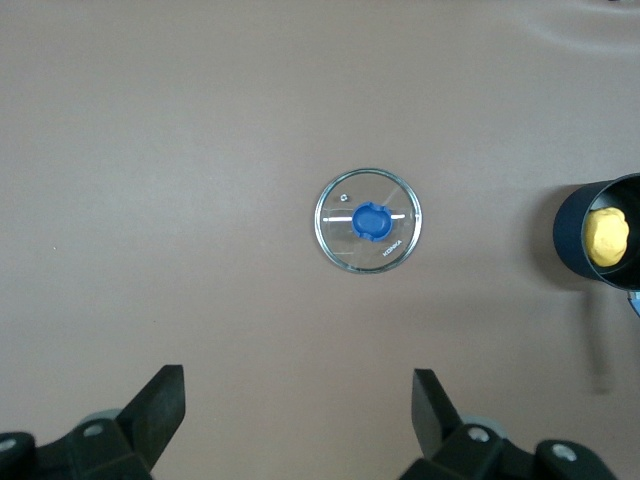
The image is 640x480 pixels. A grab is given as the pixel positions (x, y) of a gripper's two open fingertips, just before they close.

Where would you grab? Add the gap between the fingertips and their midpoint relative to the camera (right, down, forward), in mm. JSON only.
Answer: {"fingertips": [[368, 246], [371, 197]], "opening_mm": 76, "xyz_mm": [72, -34, 603]}

